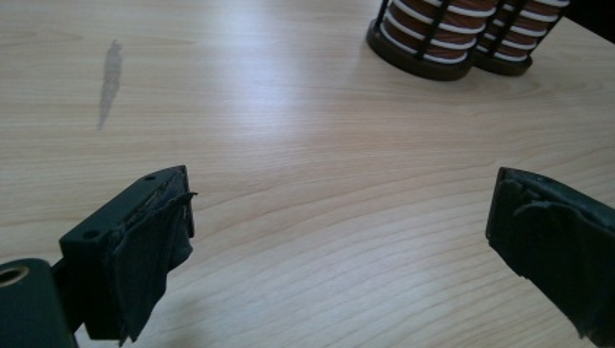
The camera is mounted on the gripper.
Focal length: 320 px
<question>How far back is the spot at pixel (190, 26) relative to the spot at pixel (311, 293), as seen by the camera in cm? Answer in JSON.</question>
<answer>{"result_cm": 12.5}</answer>
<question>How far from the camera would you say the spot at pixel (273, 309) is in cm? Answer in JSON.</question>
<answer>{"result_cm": 12.1}</answer>
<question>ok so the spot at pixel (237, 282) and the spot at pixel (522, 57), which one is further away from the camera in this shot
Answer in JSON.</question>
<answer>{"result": "spot at pixel (522, 57)"}</answer>
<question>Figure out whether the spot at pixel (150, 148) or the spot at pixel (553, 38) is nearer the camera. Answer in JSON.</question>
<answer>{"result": "spot at pixel (150, 148)"}</answer>
